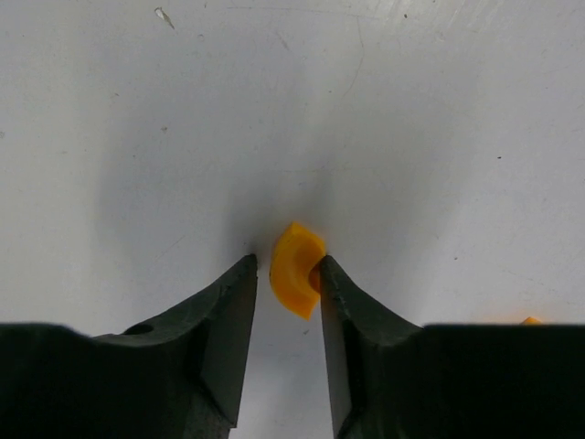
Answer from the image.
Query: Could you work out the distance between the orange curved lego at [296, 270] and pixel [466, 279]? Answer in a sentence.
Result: It's about 0.073 meters.
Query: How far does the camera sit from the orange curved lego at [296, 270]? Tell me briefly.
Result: Depth: 0.140 meters.
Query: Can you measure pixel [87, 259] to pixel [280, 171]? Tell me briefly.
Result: 0.092 meters or so.
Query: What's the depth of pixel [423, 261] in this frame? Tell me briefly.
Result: Approximately 0.147 meters.
